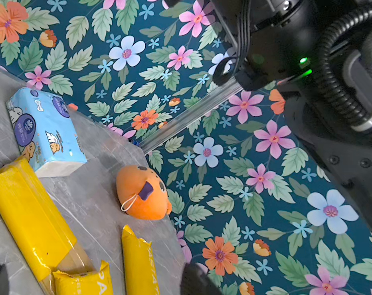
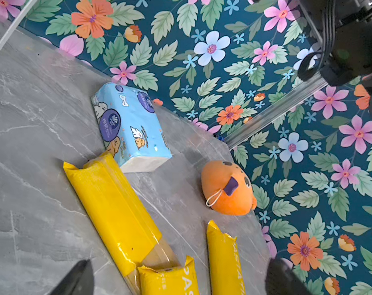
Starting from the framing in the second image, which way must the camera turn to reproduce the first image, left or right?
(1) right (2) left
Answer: (1)
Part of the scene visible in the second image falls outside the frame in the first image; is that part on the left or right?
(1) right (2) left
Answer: (2)
